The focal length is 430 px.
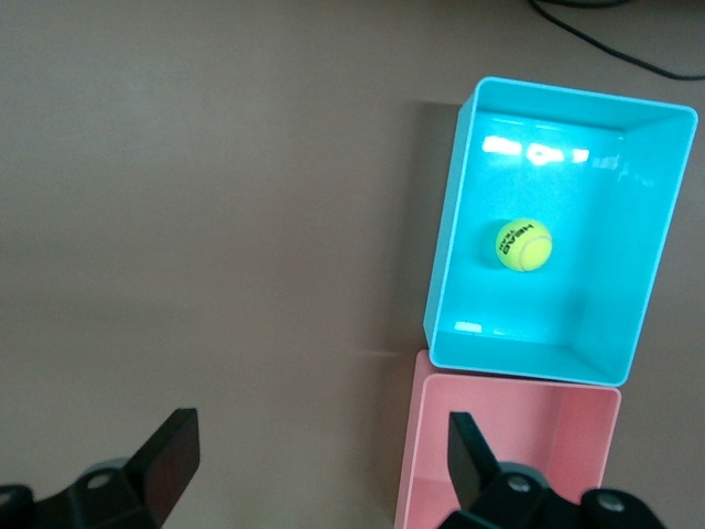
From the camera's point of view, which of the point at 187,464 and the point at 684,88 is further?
the point at 684,88

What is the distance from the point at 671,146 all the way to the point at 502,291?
253mm

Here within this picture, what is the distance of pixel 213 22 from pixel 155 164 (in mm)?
187

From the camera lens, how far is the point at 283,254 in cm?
56.3

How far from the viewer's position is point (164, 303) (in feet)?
1.87

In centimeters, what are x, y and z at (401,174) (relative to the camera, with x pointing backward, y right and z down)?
(-54.8, 6.0, -11.8)

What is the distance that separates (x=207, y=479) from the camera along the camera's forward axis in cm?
62.0

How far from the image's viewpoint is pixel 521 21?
0.52 m

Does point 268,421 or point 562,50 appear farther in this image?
point 268,421

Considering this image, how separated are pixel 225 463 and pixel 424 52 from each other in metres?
0.62

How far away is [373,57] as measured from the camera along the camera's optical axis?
522 mm

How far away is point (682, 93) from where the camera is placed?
0.54 m

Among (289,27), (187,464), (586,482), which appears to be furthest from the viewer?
(586,482)

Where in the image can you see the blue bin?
(449,276)

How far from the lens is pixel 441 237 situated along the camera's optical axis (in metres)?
0.54

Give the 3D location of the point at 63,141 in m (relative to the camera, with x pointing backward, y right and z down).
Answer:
(-0.531, -0.367, -0.157)

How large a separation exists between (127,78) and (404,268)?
0.42m

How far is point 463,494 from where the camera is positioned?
0.13m

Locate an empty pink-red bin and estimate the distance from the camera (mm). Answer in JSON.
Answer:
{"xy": [519, 452], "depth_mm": 624}

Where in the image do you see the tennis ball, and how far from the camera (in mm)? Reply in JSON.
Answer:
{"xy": [523, 244], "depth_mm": 504}
